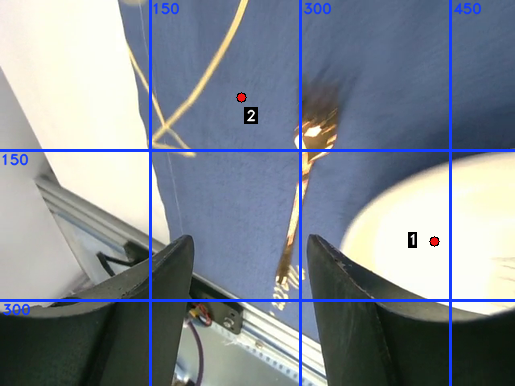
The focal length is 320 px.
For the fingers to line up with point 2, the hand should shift 6 mm to the left.
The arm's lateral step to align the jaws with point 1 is 108 mm to the right.
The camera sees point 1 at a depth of 183 mm.
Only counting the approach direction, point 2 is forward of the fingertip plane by 95 mm.
